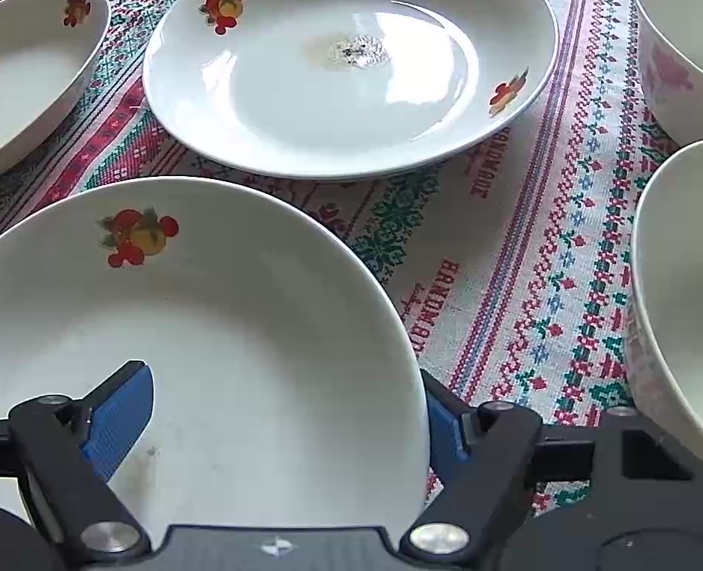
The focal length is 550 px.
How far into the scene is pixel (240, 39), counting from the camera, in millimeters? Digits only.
259

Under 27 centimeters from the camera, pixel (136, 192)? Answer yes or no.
Yes.

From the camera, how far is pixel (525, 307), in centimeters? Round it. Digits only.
18

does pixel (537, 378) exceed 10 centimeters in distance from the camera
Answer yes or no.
Yes.

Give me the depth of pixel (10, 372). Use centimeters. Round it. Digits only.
16

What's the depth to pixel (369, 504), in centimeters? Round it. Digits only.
12

